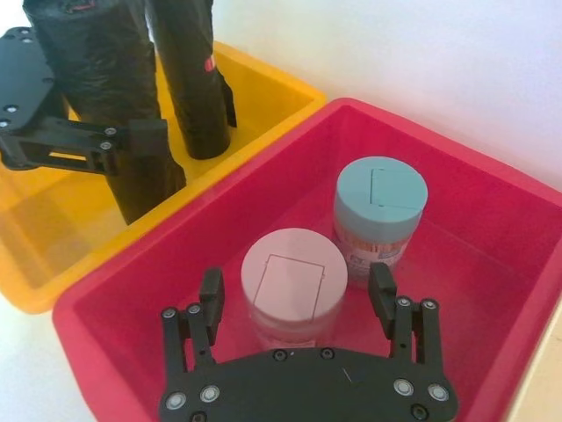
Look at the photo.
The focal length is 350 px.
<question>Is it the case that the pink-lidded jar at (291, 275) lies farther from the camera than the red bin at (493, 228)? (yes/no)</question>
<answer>no</answer>
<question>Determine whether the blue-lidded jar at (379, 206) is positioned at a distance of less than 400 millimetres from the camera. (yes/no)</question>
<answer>yes</answer>
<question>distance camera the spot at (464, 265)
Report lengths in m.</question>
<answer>0.245</answer>
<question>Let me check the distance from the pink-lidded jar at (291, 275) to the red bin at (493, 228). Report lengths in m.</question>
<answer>0.157</answer>
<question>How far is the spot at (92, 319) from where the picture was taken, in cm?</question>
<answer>17.4</answer>
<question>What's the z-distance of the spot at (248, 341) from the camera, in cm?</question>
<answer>22.1</answer>
